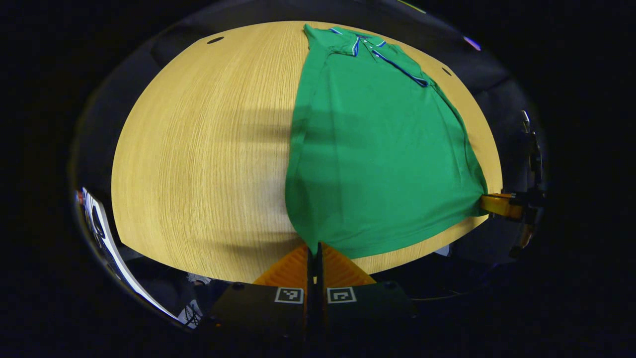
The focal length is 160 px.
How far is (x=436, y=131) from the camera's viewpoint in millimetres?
194

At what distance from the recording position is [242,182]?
0.150m

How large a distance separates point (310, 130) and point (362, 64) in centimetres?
19.2

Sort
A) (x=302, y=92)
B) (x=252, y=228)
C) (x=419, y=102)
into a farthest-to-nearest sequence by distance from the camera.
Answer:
(x=419, y=102) → (x=302, y=92) → (x=252, y=228)

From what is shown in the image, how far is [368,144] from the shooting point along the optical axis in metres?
0.174

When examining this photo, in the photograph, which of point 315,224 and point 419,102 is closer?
point 315,224

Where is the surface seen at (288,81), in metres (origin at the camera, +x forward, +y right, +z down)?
(0.173, -0.037, -0.154)

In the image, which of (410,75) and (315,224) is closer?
(315,224)

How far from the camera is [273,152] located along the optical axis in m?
0.159

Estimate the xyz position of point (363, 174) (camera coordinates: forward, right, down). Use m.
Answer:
(0.168, 0.052, -0.009)

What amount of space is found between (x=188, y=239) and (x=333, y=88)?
284mm

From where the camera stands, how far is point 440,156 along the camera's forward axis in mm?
190

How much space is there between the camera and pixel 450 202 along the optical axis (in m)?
0.183

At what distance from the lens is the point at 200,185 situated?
0.463ft

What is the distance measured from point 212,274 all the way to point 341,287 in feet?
0.536

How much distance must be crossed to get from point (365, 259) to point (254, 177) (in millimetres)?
163

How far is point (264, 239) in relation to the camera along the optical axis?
14.7 cm

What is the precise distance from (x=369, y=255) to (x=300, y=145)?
16.0 centimetres

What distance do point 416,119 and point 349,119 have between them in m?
0.116

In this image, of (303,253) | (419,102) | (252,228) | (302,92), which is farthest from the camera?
(419,102)

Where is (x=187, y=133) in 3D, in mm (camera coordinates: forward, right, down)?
(143, -164, -70)

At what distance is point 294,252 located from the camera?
129 mm
